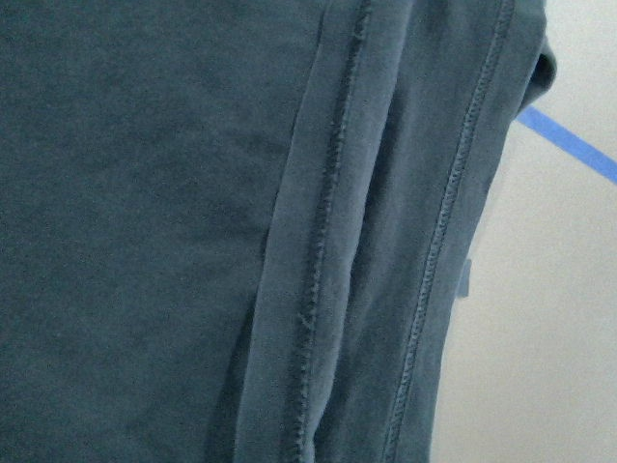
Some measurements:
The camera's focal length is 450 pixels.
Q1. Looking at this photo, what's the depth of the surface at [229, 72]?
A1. The estimated depth of the surface at [229, 72] from the camera is 15.7 centimeters.

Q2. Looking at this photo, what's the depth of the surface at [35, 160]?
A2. The estimated depth of the surface at [35, 160] from the camera is 13.8 centimeters.

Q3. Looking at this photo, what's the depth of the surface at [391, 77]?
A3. The estimated depth of the surface at [391, 77] from the camera is 17.6 centimeters.

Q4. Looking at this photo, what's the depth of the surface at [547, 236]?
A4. The estimated depth of the surface at [547, 236] from the camera is 20.1 centimeters.

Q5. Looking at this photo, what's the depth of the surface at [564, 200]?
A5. The estimated depth of the surface at [564, 200] from the camera is 20.5 centimeters.

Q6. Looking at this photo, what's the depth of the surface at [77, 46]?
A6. The estimated depth of the surface at [77, 46] from the camera is 14.5 centimeters.

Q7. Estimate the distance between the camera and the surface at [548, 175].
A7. The depth at the surface at [548, 175] is 20.3 centimeters.

